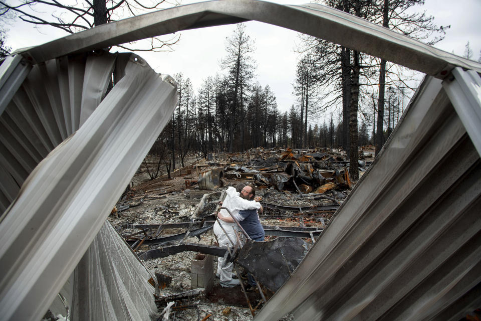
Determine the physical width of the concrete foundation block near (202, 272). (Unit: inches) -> Approximately 13.1 in
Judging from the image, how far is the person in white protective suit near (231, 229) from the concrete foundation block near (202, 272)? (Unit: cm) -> Approximately 79.7 cm
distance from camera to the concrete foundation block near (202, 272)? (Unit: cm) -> Approximately 364.9 cm
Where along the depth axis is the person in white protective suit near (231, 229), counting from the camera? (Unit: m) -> Approximately 4.099 m
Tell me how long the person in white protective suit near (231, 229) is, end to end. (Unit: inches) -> Approximately 67.5 in
